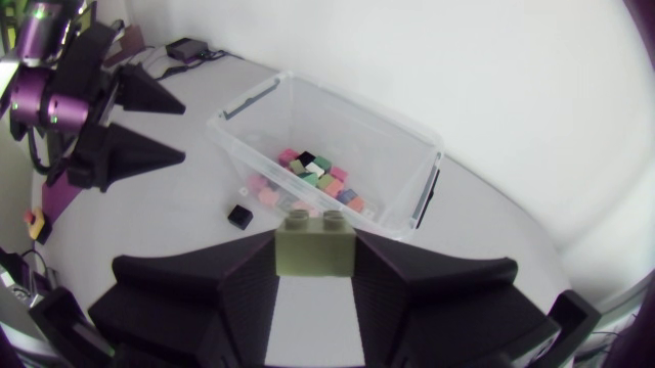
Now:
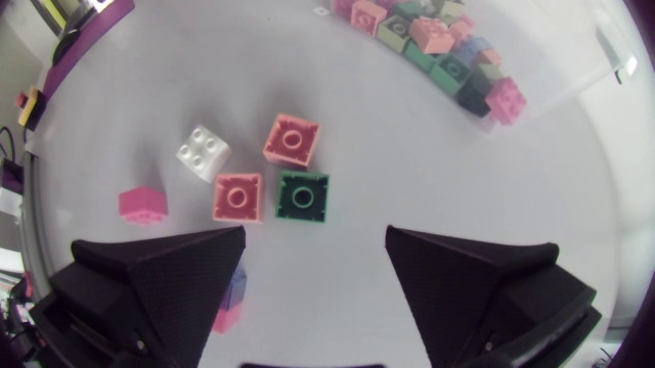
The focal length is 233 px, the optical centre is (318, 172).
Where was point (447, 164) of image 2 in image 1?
[321, 286]
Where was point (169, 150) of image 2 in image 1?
hidden
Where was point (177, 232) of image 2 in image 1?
hidden
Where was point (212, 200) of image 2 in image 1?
hidden
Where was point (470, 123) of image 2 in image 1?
hidden
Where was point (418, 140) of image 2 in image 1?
[301, 277]
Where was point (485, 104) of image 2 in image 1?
hidden
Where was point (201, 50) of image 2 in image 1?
[176, 226]
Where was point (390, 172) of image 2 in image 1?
[286, 296]
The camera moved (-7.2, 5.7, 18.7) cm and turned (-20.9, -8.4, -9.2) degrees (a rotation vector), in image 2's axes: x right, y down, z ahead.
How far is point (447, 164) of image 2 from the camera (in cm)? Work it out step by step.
Match in image 1: (321, 286)
Lens distortion: too large to triangulate
Depth ≈ 17.6 cm
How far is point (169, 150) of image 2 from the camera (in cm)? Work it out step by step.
Match in image 1: hidden, so can't triangulate
Depth ≈ 17.7 cm
